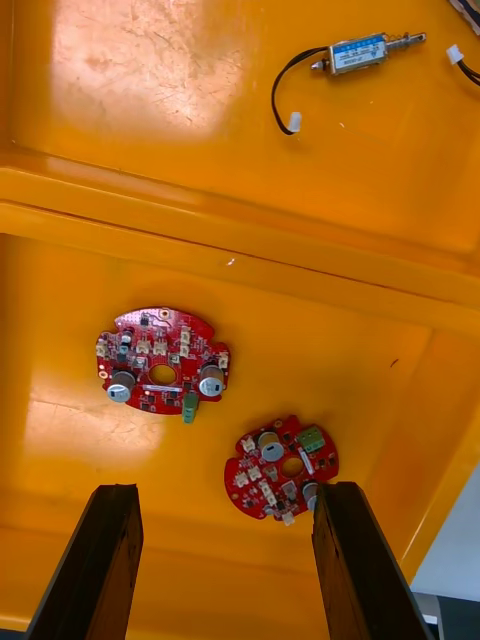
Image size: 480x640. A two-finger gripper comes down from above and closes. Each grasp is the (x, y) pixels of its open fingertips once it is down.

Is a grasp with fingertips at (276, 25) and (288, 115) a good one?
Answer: No

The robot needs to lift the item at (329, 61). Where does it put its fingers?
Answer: [[318, 24], [328, 101]]

